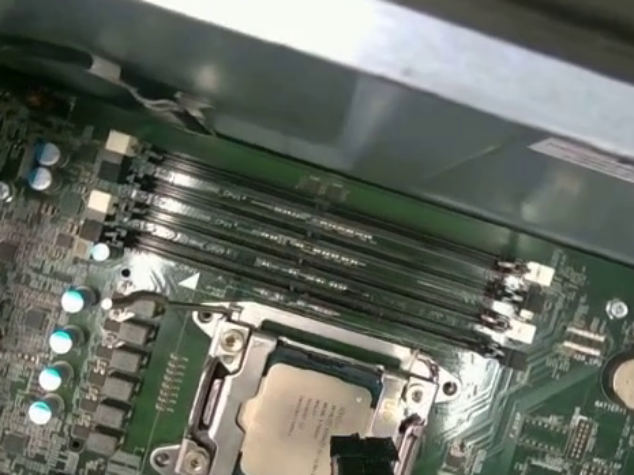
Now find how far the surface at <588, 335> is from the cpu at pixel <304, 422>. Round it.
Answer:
About 11 centimeters.
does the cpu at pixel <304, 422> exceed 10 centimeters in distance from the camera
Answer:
Yes.
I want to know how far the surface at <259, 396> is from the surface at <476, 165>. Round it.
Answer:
About 12 centimeters.
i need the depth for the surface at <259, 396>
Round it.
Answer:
About 19 centimeters.
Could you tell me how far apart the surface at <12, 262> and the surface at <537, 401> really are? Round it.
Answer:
About 20 centimeters.
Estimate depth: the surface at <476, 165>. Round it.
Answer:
About 13 centimeters.
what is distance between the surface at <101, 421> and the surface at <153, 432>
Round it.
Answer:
About 2 centimeters.
